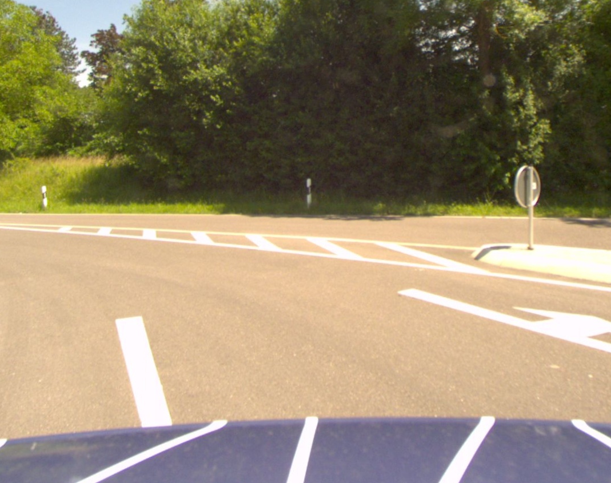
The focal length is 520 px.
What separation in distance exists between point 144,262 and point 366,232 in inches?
198

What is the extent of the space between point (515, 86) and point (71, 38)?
173 ft

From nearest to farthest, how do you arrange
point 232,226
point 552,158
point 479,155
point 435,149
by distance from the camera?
point 232,226
point 552,158
point 479,155
point 435,149

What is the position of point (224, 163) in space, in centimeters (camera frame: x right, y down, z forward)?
(-335, -323, 2109)

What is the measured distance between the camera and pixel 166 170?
70.8 ft

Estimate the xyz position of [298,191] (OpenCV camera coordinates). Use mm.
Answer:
(-288, -1972, 20208)

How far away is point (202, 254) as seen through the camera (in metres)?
9.63

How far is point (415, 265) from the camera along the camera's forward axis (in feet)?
26.7

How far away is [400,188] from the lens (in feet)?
59.2

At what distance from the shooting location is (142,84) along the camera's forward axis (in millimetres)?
20759

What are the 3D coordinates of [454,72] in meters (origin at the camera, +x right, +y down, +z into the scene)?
(4.82, -5.44, 16.10)

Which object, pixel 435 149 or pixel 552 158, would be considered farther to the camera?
pixel 435 149

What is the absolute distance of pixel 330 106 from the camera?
18.7 metres

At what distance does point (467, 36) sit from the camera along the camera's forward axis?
2014cm

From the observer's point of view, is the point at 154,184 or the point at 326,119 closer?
the point at 326,119

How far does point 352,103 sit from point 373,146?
1759 mm

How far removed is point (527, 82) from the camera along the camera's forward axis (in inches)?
600

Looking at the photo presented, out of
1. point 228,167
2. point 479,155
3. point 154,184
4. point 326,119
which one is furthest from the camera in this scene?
point 154,184

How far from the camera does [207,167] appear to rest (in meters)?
21.3

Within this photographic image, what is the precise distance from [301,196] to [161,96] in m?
7.28

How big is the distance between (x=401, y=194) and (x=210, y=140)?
27.3 ft

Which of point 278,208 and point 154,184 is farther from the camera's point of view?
point 154,184

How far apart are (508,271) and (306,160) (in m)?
12.1
